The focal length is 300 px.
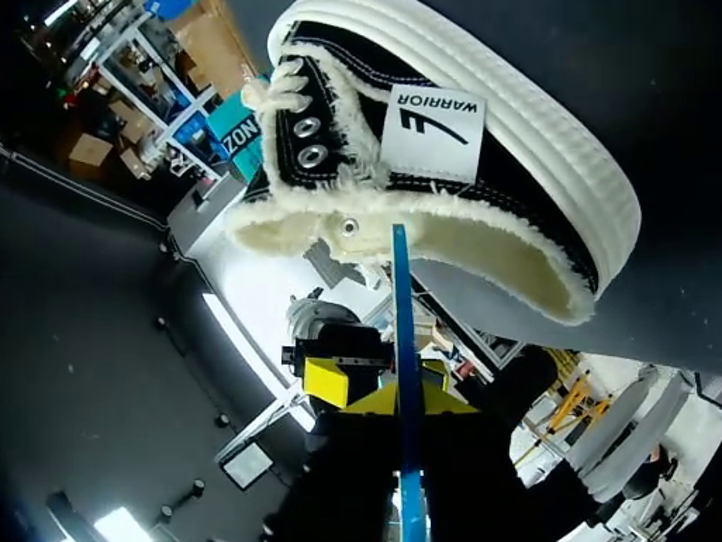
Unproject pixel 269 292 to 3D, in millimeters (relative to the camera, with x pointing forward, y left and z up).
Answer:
(3423, 1100, -250)

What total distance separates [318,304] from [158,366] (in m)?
3.265

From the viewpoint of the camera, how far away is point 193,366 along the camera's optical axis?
3104 mm

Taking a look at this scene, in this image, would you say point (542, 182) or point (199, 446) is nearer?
point (542, 182)

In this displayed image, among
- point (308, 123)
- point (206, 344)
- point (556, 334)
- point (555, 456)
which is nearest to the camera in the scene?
point (308, 123)

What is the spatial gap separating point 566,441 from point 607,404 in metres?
0.662

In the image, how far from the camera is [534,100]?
0.083 metres

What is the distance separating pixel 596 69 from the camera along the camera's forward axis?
5.5cm

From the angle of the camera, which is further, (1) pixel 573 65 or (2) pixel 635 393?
(2) pixel 635 393

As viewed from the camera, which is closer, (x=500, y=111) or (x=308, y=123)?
(x=500, y=111)

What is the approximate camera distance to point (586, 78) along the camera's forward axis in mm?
61

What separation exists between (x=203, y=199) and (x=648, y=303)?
4.022 metres

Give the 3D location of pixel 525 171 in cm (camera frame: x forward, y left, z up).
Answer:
(8.5, -5.5, 3.5)

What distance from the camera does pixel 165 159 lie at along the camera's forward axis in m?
2.554

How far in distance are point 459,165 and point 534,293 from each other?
3.05 inches

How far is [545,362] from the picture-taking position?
164.9 cm

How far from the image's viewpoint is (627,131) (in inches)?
2.43

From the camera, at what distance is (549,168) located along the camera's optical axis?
0.265 ft

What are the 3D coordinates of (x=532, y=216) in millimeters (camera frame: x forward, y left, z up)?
(84, -55, 18)

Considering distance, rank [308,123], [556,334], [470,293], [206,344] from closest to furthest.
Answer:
[308,123] → [556,334] → [470,293] → [206,344]

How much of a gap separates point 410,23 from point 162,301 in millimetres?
4055

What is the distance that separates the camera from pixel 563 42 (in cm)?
5.8

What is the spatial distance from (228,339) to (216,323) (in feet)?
0.849
